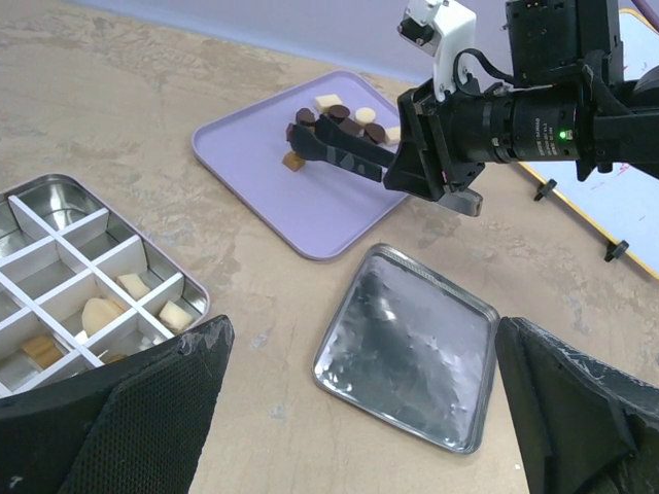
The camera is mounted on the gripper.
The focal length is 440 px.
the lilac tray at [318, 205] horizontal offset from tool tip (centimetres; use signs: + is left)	+8.5
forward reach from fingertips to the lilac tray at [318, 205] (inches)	12.5
